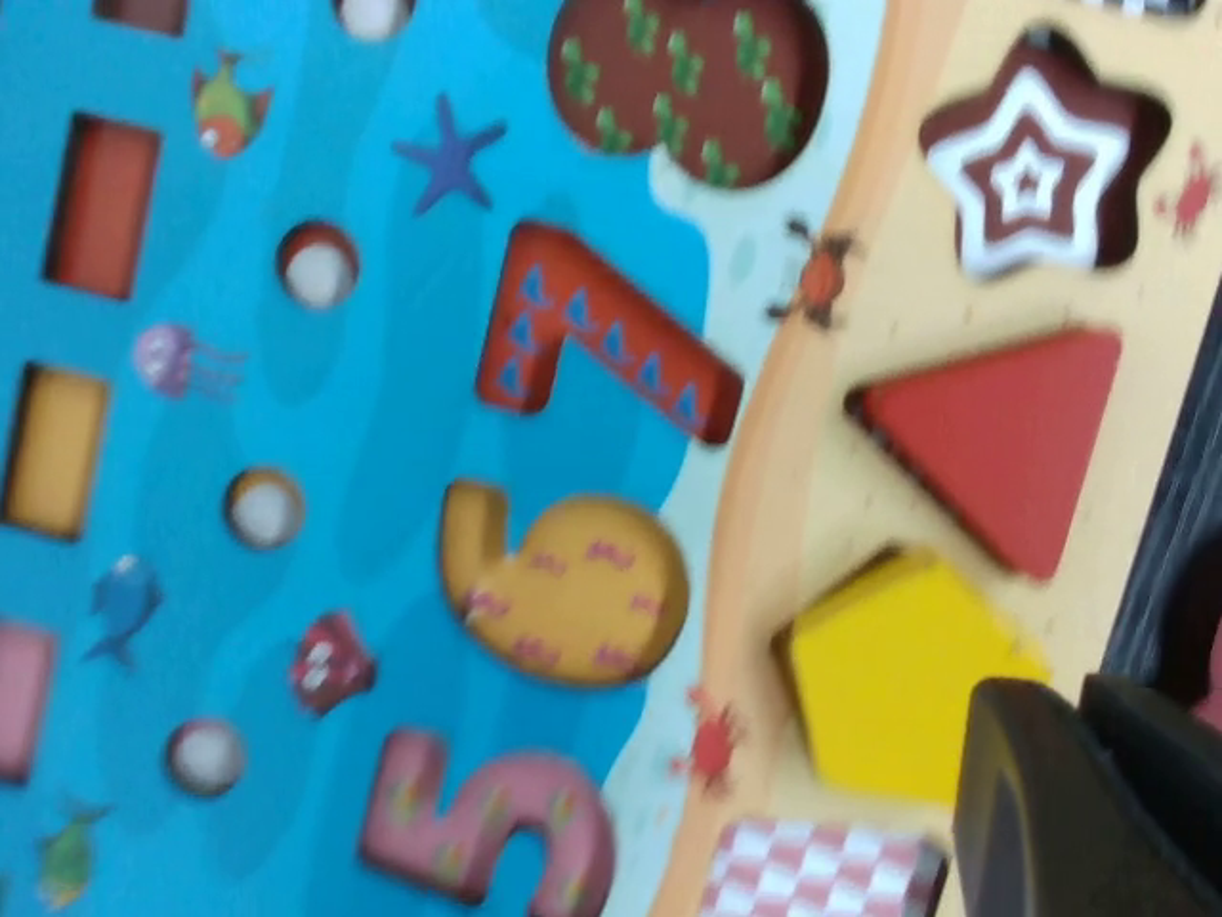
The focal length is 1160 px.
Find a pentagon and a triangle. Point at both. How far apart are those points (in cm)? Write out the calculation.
Pentagon: pixel (898, 669), depth ~ 17.0 cm
Triangle: pixel (1003, 438), depth ~ 16.6 cm
Difference across the image ~ 3.6 cm
Depth difference = 17.0 - 16.6 = 0.4 cm
Total distance = sqrt(difference across the image**2 + depth difference**2) = sqrt(3.6**2 + 0.4**2) = 3.6 cm
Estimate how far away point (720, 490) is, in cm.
17.4
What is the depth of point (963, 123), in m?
0.17
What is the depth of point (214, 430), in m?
0.18
